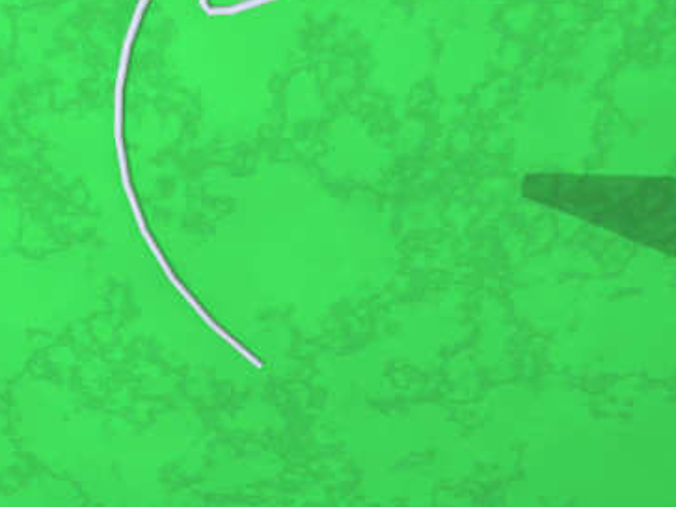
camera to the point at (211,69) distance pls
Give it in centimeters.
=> Somewhere near 29.8 centimeters.
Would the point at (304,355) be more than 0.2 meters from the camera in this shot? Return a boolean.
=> true
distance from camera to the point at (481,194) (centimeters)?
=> 33.0 centimeters from the camera.
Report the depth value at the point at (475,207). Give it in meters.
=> 0.332 meters from the camera.
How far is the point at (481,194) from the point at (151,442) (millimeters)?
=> Straight line: 191 millimeters.
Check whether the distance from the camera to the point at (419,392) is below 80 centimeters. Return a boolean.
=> true
